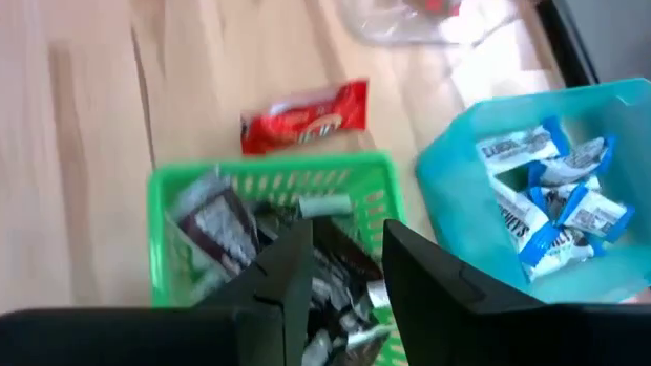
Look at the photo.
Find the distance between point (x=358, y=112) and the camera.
22.1 cm
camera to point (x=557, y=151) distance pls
25.7 cm
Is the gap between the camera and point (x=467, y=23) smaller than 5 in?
No
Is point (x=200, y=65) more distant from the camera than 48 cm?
No
